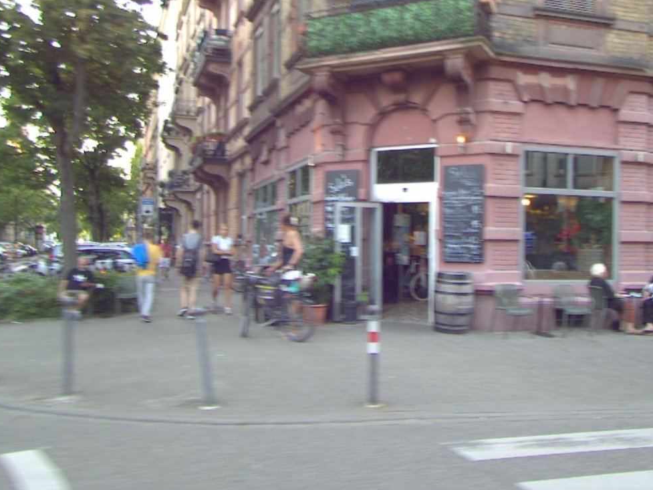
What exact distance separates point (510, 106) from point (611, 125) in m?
2.17

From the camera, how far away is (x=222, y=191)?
24.7 m

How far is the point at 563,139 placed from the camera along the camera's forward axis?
11696 millimetres

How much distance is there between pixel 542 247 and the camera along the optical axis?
49.9 ft

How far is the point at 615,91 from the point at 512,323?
4505mm

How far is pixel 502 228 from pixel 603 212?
2224 mm

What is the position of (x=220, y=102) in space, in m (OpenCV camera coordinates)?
(-3.96, -5.15, 24.64)

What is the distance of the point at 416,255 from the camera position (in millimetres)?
15130

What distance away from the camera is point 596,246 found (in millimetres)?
12113

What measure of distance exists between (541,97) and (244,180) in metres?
10.6

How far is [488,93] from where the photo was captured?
1118cm

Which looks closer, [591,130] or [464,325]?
[464,325]

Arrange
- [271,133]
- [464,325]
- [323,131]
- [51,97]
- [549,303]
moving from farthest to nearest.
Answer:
[271,133] → [51,97] → [323,131] → [549,303] → [464,325]

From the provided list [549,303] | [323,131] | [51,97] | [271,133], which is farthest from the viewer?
[271,133]

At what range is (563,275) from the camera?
11706 millimetres

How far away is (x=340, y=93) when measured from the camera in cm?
1226

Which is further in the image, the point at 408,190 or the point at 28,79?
the point at 28,79

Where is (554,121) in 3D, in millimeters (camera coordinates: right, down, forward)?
(4023, -2093, 11724)

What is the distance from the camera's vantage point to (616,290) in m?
11.4

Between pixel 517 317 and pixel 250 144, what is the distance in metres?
10.6

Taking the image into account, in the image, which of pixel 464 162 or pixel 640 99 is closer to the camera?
pixel 464 162

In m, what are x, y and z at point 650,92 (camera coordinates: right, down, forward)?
(6.05, -2.74, 12.45)

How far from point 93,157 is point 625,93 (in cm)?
3520
